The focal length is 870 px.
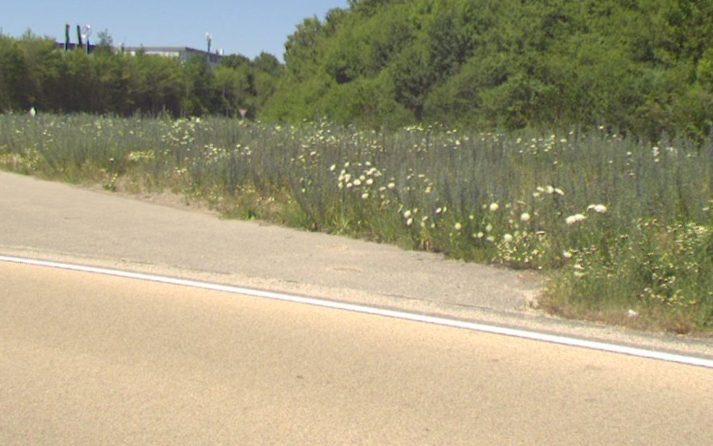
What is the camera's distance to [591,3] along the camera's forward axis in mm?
42238

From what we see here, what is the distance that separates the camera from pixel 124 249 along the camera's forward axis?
1020 centimetres

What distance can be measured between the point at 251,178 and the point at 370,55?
148 feet

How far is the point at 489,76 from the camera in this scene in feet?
138

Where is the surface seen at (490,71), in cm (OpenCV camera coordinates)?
(661, -726, 4231)

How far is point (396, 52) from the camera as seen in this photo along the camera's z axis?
2257 inches

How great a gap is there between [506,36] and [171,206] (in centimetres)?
3010

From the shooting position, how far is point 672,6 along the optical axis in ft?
113

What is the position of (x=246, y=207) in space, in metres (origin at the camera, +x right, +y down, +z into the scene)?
(-1.75, -0.24, 13.83)

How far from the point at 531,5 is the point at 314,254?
38.2 m

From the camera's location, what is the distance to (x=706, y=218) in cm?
816

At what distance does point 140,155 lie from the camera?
21221mm

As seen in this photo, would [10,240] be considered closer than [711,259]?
No

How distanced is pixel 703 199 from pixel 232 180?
898 cm

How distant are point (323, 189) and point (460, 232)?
3608mm

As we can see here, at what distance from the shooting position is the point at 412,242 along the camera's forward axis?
10.2 meters

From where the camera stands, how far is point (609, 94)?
35.6 m

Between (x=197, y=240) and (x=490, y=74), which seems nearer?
(x=197, y=240)

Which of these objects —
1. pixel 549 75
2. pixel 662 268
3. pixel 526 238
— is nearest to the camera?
pixel 662 268

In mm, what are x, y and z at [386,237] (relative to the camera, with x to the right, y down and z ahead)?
(359, 157, 10540)

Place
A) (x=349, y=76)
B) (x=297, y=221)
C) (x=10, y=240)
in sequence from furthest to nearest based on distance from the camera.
(x=349, y=76)
(x=297, y=221)
(x=10, y=240)

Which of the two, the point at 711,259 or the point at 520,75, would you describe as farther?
the point at 520,75

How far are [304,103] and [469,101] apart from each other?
809 inches
